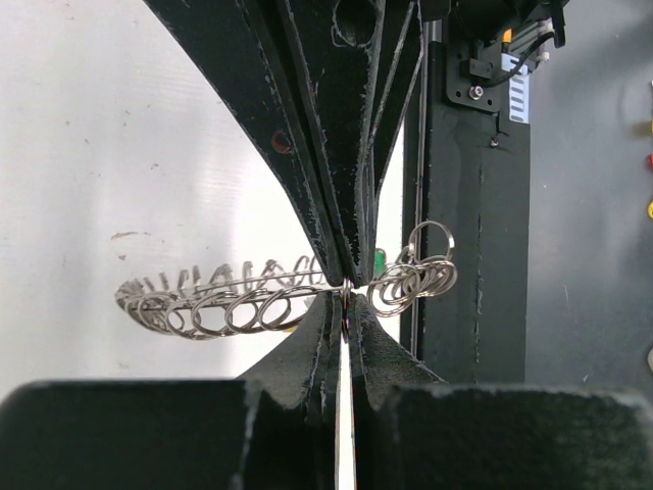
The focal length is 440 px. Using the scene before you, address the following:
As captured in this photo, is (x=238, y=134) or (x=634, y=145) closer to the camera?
(x=238, y=134)

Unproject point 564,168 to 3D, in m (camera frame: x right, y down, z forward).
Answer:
(0.274, -0.087, 0.493)

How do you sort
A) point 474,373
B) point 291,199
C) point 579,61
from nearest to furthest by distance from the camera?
point 291,199, point 474,373, point 579,61

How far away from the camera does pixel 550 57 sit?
495 mm

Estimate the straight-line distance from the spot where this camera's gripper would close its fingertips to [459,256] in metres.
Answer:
0.312

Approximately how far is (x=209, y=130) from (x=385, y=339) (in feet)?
0.973

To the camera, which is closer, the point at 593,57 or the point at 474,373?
the point at 474,373

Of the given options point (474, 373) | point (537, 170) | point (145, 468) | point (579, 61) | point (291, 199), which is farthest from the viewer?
point (579, 61)

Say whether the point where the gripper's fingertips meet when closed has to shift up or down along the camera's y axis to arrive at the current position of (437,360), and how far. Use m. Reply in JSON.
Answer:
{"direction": "down", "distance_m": 0.091}

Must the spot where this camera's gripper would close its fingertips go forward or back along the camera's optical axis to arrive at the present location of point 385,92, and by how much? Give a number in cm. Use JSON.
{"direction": "back", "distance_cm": 2.6}

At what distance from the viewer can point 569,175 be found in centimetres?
49.6

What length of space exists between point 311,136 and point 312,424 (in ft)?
0.245

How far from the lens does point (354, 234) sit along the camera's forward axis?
122mm

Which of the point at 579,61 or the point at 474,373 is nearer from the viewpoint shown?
the point at 474,373

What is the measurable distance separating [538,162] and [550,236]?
0.272 feet

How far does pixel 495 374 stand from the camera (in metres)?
0.441

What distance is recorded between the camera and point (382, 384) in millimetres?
74

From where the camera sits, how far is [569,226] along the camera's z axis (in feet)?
1.616

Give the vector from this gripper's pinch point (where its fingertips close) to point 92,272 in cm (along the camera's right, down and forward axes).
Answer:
(-17.2, 0.0, 17.1)

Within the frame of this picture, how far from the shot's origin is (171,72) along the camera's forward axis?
34.6 cm

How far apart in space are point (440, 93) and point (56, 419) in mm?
455

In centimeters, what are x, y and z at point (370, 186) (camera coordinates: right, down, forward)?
(1.4, -1.8, 13.7)

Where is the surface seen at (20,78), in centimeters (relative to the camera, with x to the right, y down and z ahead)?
(-20.8, -11.4, 31.1)

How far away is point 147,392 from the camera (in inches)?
1.33

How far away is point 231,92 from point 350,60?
28mm

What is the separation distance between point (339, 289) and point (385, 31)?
0.249 ft

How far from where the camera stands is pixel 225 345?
13.79 inches
